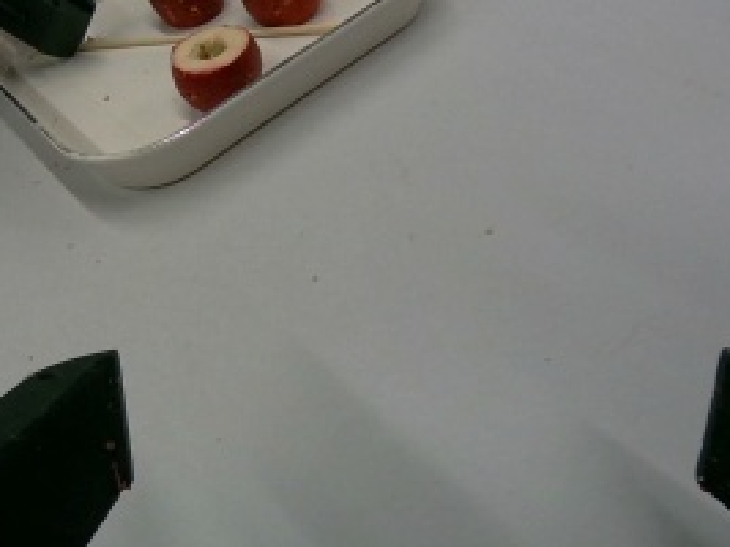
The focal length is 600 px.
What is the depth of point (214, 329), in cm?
15.2
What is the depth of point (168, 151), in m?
0.173
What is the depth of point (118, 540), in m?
0.125
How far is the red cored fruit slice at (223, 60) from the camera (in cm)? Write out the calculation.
Physical size ~ 2.8 cm
Edge pixels: (178, 83), (256, 44)
Apparent size = sqrt((256 - 178)**2 + (83 - 44)**2) = 87 px
Depth = focal length * physical size / apparent size = 600 * 2.8 / 87 = 19.3 cm
